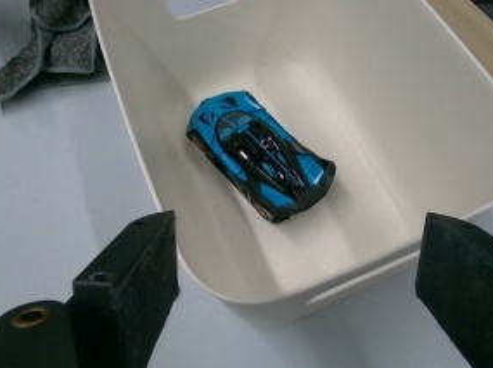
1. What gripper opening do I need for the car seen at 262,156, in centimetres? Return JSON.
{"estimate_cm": 6.6}
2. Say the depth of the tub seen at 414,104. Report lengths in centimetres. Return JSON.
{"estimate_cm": 26.9}
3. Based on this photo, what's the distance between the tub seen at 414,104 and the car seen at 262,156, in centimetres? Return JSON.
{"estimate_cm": 12.2}
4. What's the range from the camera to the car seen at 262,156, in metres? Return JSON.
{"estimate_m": 0.313}
